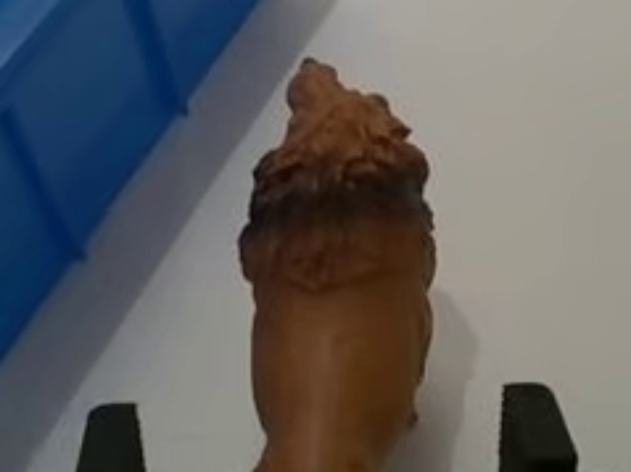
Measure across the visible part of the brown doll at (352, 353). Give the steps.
Physical size ≈ 2.9 cm
Edge pixels: (252, 353), (426, 353)
Size in the image = 426 − 252 = 174 px
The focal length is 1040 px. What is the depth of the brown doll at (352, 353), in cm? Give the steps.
Distance = focal length × physical size / size in the image = 1040 × 2.9 / 174 = 17.3 cm
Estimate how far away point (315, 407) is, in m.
0.162
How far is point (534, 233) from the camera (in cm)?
24.0
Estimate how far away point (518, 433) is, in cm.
16.0
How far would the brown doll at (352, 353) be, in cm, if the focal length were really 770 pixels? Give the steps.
Distance = focal length × physical size / size in the image = 770 × 2.9 / 174 = 12.8 cm
